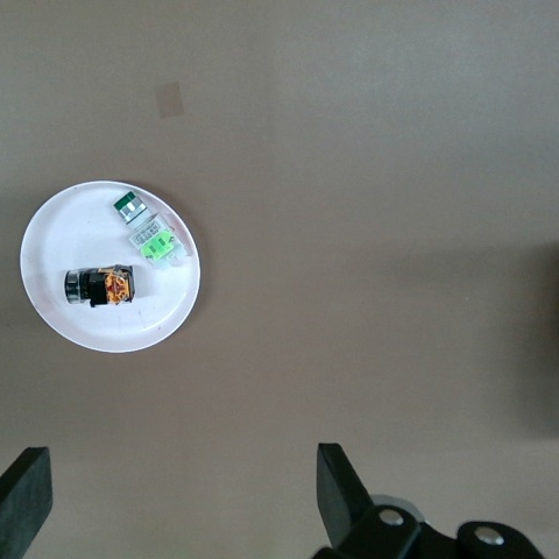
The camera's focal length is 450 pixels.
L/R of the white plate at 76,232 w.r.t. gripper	Left.
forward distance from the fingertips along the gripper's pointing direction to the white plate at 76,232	0.315 m.
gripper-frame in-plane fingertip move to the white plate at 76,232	Left: 0.136 m, up: 0.089 m.
